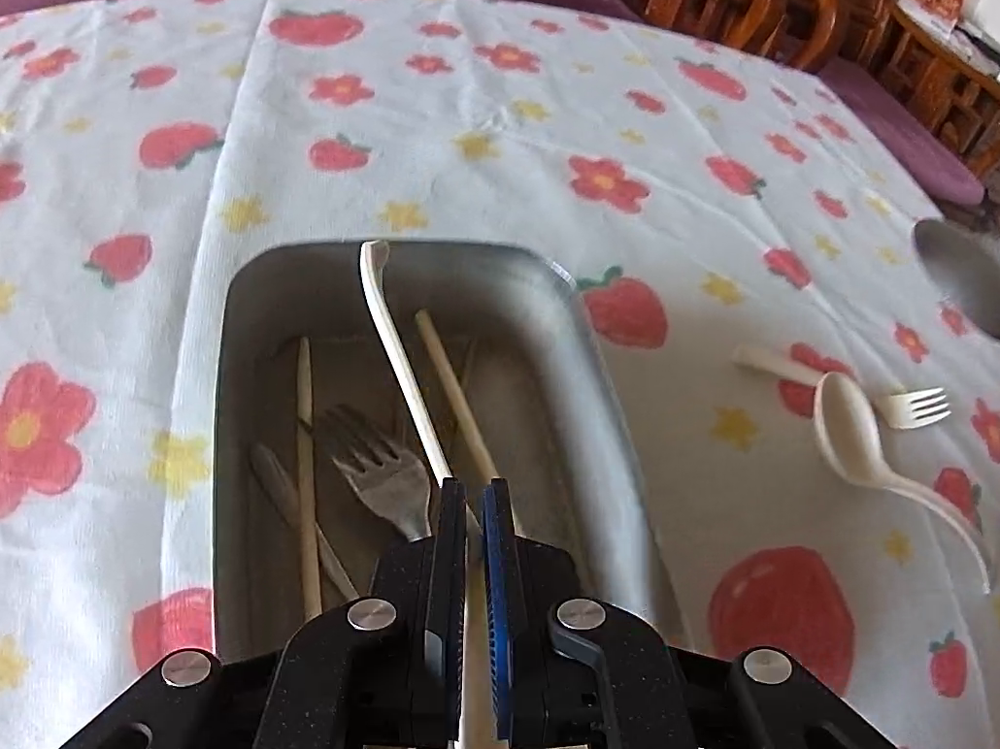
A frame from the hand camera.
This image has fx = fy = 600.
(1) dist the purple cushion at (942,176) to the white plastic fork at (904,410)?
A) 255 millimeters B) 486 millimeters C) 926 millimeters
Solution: C
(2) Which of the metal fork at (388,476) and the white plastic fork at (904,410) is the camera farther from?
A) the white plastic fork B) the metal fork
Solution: A
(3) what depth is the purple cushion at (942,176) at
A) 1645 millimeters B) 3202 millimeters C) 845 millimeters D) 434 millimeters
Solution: C
